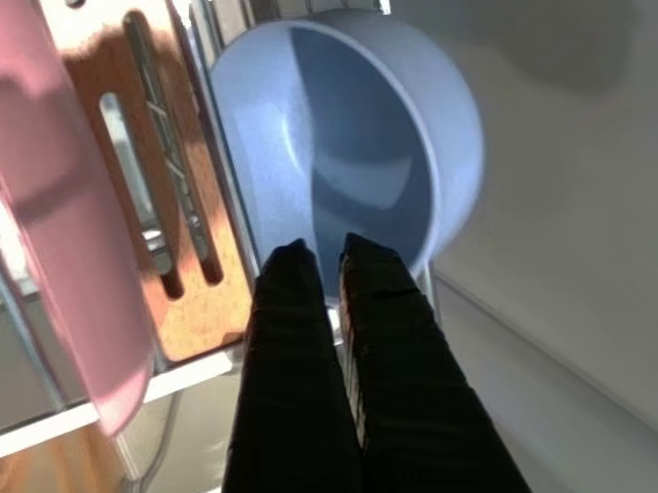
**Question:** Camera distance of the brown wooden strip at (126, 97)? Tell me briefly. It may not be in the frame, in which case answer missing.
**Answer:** Estimated at 299 mm.

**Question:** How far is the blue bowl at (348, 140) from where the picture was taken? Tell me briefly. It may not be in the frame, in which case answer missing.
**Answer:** 343 mm, roughly.

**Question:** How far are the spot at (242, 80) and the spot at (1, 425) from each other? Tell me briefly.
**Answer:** Just about 182 mm.

